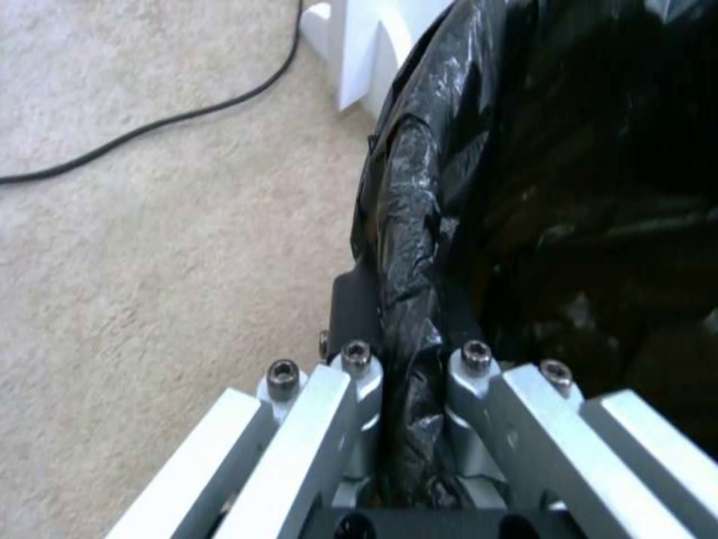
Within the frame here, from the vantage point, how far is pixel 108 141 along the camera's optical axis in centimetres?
44.4

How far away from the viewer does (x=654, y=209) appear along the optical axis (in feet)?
0.623

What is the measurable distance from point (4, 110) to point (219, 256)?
0.311 m

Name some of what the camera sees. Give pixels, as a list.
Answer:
- black liner (419, 246)

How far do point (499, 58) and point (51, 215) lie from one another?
1.533 ft

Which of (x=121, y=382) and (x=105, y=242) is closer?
(x=121, y=382)

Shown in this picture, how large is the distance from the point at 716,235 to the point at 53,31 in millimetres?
725

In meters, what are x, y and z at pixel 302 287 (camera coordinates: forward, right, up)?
(0.404, -0.062, -0.017)

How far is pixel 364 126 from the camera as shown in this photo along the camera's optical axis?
20.03 inches

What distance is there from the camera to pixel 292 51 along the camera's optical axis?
1.801 ft

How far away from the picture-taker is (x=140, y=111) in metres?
0.470

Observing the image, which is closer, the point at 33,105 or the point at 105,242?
the point at 105,242

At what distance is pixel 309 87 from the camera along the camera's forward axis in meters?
0.527

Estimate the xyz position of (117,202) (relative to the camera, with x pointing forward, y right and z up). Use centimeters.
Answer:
(41.3, -27.6, 5.5)

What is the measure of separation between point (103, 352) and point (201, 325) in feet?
0.297

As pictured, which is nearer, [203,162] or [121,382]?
[121,382]

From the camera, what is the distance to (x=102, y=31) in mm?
518

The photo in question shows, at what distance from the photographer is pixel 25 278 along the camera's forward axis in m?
0.365
